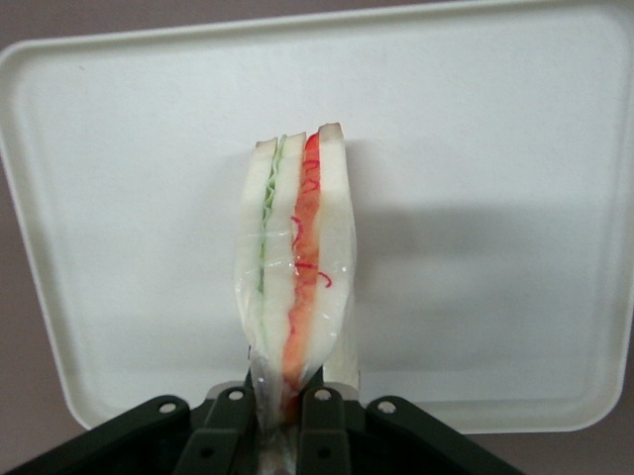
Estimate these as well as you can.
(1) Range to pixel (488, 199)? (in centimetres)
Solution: 23 centimetres.
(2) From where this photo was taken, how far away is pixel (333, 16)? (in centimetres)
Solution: 21 centimetres.
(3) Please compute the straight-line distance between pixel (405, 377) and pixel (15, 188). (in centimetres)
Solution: 29 centimetres.
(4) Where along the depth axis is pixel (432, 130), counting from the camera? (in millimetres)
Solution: 226 millimetres.
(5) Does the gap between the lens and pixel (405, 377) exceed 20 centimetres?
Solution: Yep.
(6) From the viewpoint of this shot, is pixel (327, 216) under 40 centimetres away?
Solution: Yep.
